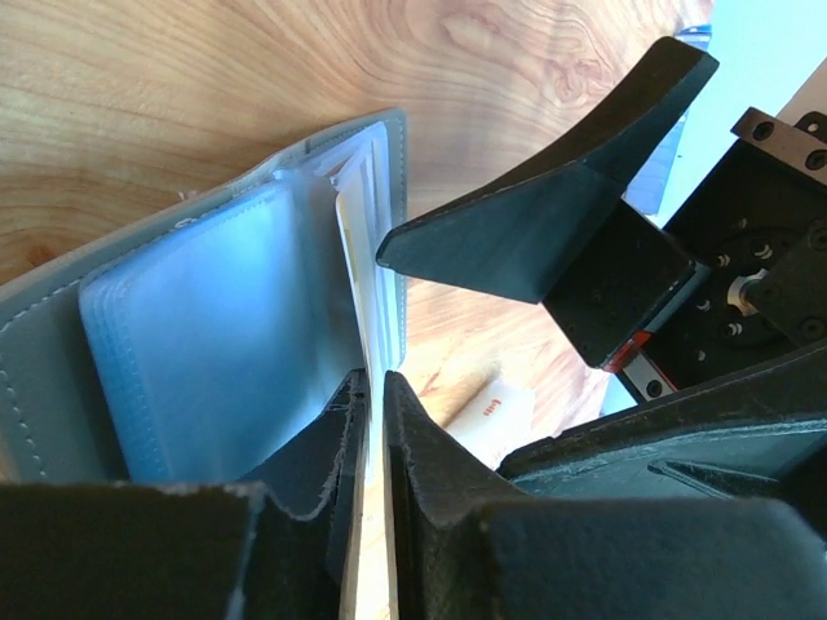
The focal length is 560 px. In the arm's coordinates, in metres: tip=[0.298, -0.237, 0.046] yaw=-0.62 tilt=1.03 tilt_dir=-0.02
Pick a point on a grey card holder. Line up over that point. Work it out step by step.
Grey card holder: pixel (21, 348)
Where the gripper would land: (374, 380)
Gap right in the picture: about -0.077 m
Gap up in the picture: about 0.036 m
Picture right, in the arm's axes = (cos(yaw), sin(yaw)) = (cos(-0.62), sin(-0.62)) = (0.814, -0.581)
Picture up, in the arm's axes = (-sin(yaw), cos(yaw)) = (0.581, 0.814)
Move = gap right * picture right + gap up * picture up = -0.077 * (0.814, -0.581) + 0.036 * (0.581, 0.814) = (-0.042, 0.074) m
Target = tip + move = (0.298, -0.237) + (-0.042, 0.074) = (0.256, -0.163) m
Length of the move = sqrt((-0.042)^2 + 0.074^2) = 0.085 m
Lined up before moving (within 0.02 m)? 0.085 >= 0.02, so no
